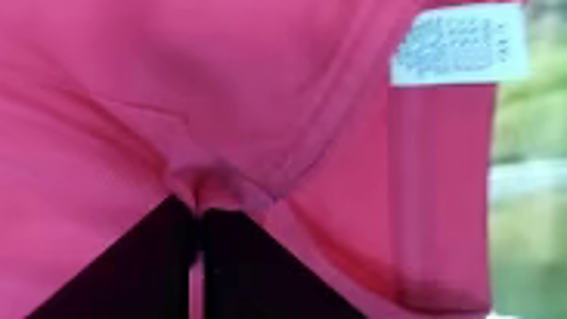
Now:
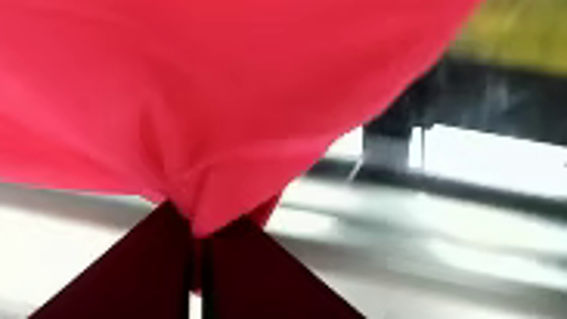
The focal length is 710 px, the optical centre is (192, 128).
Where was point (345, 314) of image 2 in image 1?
on the gripper
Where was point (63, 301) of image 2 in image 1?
on the gripper
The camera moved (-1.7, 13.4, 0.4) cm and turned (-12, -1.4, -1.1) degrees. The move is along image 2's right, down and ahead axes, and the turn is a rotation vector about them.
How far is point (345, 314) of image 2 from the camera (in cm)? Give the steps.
Match in image 1: it moves with the camera, so can't triangulate
Depth ≈ 15.4 cm
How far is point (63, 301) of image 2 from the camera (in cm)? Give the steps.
Match in image 1: it moves with the camera, so can't triangulate
Depth ≈ 15.5 cm
